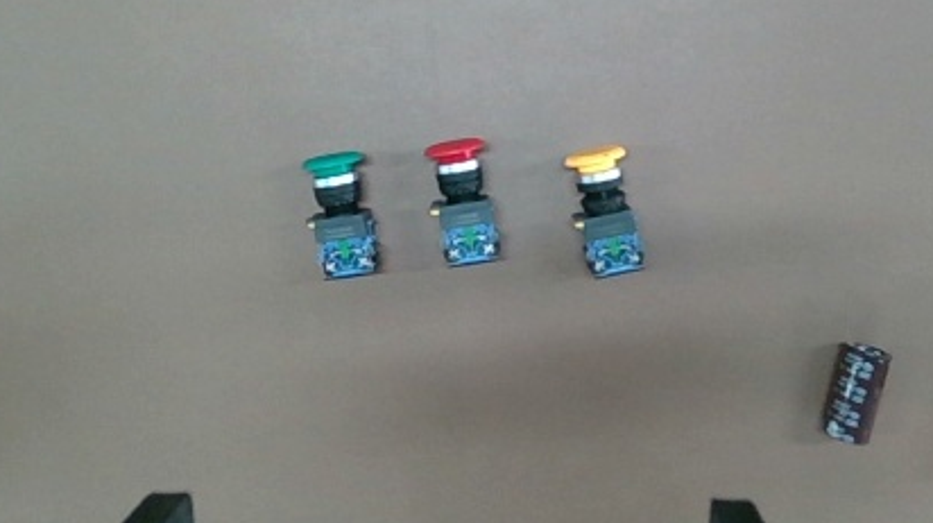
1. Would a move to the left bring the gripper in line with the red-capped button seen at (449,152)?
Yes.
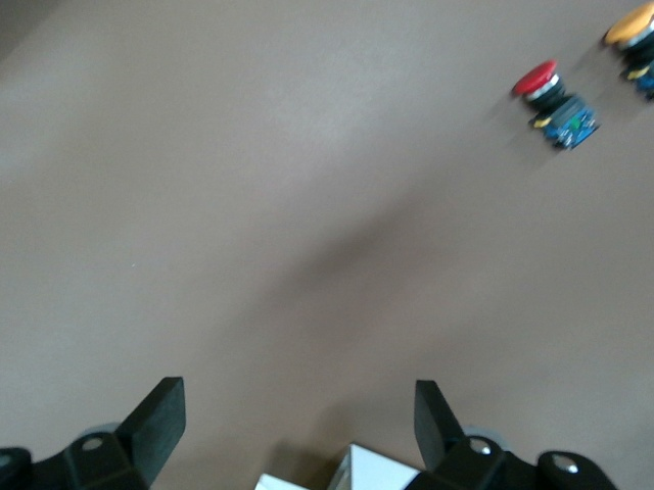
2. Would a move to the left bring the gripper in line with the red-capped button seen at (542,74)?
No.
